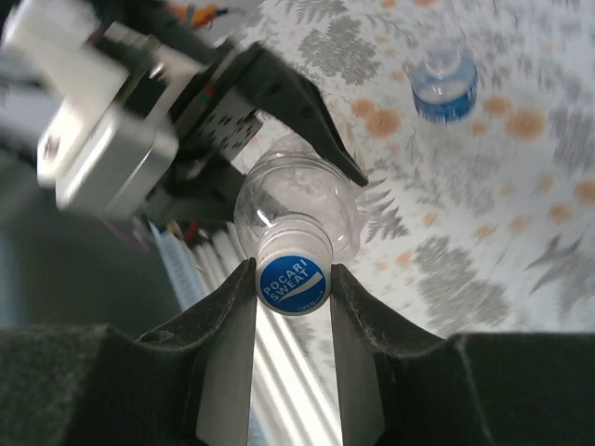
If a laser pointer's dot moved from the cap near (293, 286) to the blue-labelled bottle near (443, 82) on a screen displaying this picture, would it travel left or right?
right

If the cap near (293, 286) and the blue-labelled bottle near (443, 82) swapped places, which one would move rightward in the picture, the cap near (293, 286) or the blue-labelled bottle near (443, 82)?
the cap

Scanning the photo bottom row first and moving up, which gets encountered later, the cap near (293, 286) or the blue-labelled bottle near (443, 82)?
the blue-labelled bottle

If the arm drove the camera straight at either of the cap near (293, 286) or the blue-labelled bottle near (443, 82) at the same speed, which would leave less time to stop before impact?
the cap

